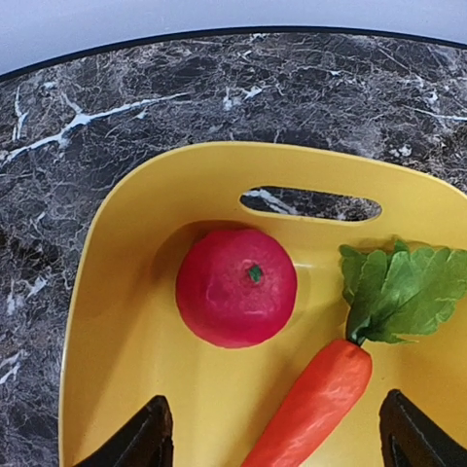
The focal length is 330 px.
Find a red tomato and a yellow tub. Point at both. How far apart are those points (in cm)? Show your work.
Red tomato: at (236, 287), depth ~ 17.0 cm
Yellow tub: at (113, 321), depth ~ 15.0 cm
Gap across the image ~ 6.3 cm
Depth gap = 17.0 - 15.0 = 2.0 cm
Total distance = sqrt(gap across the image**2 + depth gap**2) = sqrt(6.3**2 + 2.0**2) = 6.6 cm
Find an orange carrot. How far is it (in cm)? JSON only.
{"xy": [312, 409], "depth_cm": 18.4}
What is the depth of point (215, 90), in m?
0.29
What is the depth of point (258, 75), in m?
0.30
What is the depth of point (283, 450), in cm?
17.8
